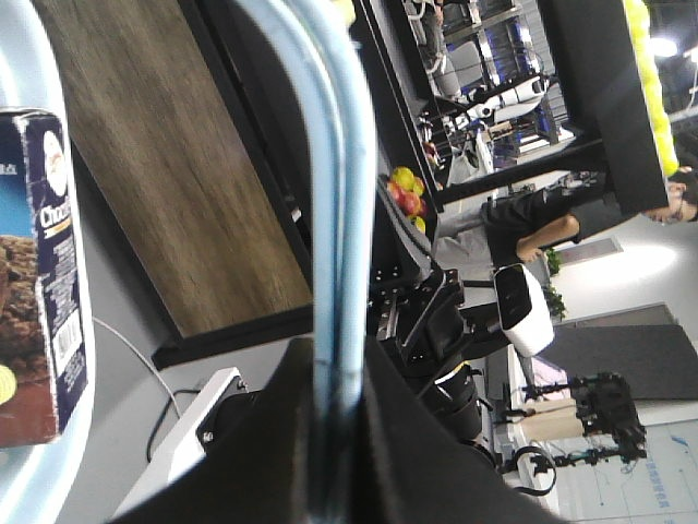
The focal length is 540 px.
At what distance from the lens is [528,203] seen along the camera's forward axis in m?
2.158

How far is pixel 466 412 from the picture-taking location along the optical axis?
1.320 feet

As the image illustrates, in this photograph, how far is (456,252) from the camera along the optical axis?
87.84 inches

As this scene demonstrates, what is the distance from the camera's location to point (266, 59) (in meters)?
1.071

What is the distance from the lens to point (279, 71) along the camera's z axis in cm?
101.6

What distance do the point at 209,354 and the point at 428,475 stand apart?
1.409 m

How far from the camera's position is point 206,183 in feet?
3.957

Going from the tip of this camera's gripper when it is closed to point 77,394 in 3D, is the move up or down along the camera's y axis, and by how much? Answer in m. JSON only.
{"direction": "down", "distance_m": 0.043}

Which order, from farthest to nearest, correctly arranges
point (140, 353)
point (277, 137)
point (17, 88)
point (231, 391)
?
1. point (140, 353)
2. point (277, 137)
3. point (231, 391)
4. point (17, 88)

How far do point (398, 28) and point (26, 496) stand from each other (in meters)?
2.222

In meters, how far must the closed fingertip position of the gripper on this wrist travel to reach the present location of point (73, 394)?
0.181

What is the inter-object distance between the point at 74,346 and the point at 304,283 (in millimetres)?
1002

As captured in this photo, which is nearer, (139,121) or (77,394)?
(77,394)

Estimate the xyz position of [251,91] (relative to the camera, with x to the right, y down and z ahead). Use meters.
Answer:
(-0.174, -0.304, 1.107)

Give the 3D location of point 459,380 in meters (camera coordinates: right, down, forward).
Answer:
(0.091, 0.104, 0.397)

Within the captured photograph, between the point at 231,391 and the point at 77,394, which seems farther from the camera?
the point at 231,391

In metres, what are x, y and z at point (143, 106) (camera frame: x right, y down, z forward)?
(-0.413, -0.285, 1.160)

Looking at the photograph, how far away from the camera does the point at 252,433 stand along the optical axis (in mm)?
74

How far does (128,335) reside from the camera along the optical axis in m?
1.362

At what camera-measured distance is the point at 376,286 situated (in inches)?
14.85

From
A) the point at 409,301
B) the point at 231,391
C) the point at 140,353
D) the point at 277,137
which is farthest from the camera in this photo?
the point at 140,353

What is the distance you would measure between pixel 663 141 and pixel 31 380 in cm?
136.8

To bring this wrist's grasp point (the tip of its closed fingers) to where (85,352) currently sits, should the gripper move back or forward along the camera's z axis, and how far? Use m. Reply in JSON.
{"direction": "forward", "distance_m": 0.120}

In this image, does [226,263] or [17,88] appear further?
[226,263]

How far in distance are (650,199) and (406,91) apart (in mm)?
1071

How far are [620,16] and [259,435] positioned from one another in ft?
4.429

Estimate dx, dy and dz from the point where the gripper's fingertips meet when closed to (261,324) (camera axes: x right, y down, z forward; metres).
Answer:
(-0.186, 0.182, 1.212)
